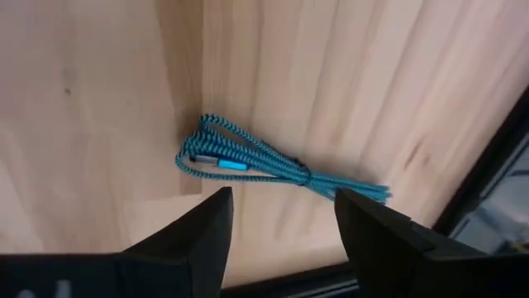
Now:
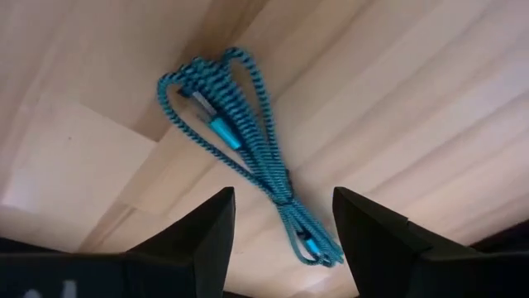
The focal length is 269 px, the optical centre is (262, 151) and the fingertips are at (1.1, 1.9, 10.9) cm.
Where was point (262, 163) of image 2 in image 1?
[268, 167]
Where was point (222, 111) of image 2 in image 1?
[219, 155]
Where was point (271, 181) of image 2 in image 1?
[285, 174]
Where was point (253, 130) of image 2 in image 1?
[245, 153]
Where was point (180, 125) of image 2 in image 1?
[205, 176]
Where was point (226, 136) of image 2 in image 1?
[234, 165]
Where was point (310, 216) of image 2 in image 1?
[337, 180]
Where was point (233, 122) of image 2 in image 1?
[229, 157]
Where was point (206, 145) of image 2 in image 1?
[228, 177]
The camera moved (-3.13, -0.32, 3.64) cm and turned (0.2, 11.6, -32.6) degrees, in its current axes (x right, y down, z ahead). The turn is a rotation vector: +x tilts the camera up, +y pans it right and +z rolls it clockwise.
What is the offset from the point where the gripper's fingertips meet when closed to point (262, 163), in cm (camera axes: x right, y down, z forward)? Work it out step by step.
Match in image 1: (268, 167)
Lens distortion: small
Without the rotation = (268, 167) rotated by (-0.2, -11.6, 32.6) degrees = (206, 154)
Parallax in x = 206 - 262 = -56 px
Pixels from centre = 206 - 262 = -56 px
Depth = (focal length * move right - pixels from centre * move ahead) / parallax = (269 * (-3.13) - (-56) * 3.64) / (-56) = (-841.97 - (-203.84)) / (-56) = -638.13 / (-56) = 11.4 cm
Right of the camera = (x - centre x) * depth / focal length = (262 - 262) * 11.4 / 269 = 0.0 cm
Down from the camera = (y - centre y) * depth / focal length = (163 - 151) * 11.4 / 269 = 0.5 cm
From the fingertips = (right, down, depth) - fingertips = (0.0, 0.5, 11.4) - (1.1, 1.9, 10.9) = (-1.1, -1.4, 0.5) cm
Between the fingers? maybe
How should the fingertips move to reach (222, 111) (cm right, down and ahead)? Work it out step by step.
Match in image 1: (219, 155)
Lens distortion: small
Without the rotation = (219, 155) rotated by (-0.2, -11.6, 32.6) degrees = (168, 115)
Parallax in x = 168 - 222 = -54 px
Pixels from centre = 168 - 262 = -94 px
Depth = (focal length * move right - pixels from centre * move ahead) / parallax = (269 * (-3.13) - (-94) * 3.64) / (-54) = (-841.97 - (-342.16)) / (-54) = -499.81 / (-54) = 9.3 cm
Right of the camera = (x - centre x) * depth / focal length = (222 - 262) * 9.3 / 269 = -1.4 cm
Down from the camera = (y - centre y) * depth / focal length = (111 - 151) * 9.3 / 269 = -1.4 cm
From the fingertips = (right, down, depth) - fingertips = (-1.4, -1.4, 9.3) - (1.1, 1.9, 10.9) = (-2.5, -3.3, -1.6) cm
Between the fingers? no
